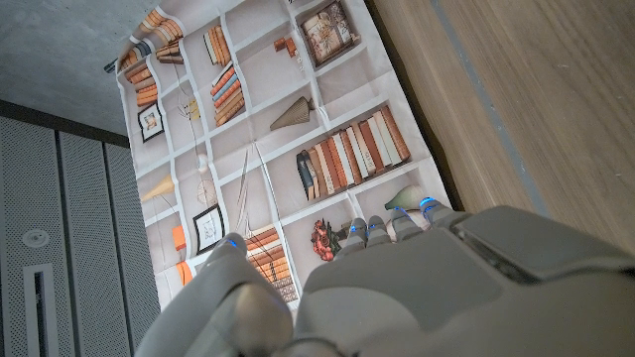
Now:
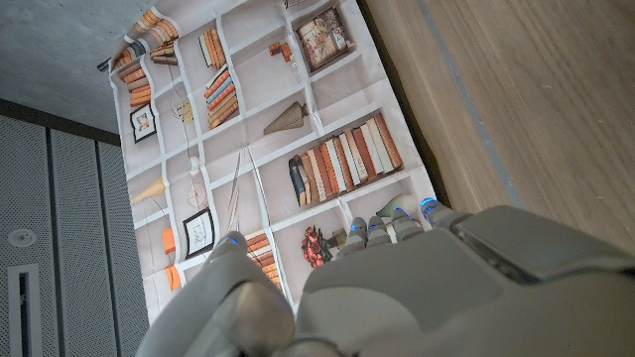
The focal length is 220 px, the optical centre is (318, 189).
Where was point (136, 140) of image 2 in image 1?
[144, 139]
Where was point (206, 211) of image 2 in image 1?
[216, 207]
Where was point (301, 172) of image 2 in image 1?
[308, 166]
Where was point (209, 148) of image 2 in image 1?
[217, 145]
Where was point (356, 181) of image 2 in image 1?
[364, 174]
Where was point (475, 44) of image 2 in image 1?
[487, 29]
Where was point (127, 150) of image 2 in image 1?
[136, 149]
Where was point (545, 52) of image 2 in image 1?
[561, 31]
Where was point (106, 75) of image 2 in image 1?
[113, 76]
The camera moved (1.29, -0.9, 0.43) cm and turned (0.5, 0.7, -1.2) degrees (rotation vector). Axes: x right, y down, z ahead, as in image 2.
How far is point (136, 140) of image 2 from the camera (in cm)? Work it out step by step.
In image 1: (144, 139)
Lens distortion: small
With the camera's turn undone = (144, 139) rotated by (-0.5, -0.7, 1.2) degrees = (141, 137)
Disparity in x = 141 - 136 = 5 px, too small to triangulate
Estimated depth ≈ 72.1 cm
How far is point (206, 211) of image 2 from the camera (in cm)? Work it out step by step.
In image 1: (216, 207)
Lens distortion: small
With the camera's turn undone = (216, 207) rotated by (-0.5, -0.7, 1.2) degrees = (212, 207)
Disparity in x = 212 - 206 = 6 px, too small to triangulate
Estimated depth ≈ 61.4 cm
